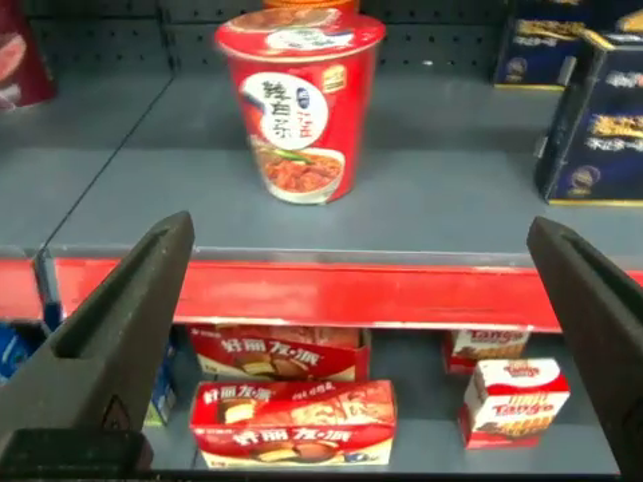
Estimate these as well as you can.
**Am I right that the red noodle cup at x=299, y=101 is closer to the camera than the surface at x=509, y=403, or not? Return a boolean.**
true

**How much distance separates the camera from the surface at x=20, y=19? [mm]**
409 mm

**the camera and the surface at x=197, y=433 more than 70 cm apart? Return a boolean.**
false

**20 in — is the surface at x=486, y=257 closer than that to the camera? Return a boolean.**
true

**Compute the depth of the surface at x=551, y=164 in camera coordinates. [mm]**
306 mm

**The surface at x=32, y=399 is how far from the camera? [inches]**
2.6 in

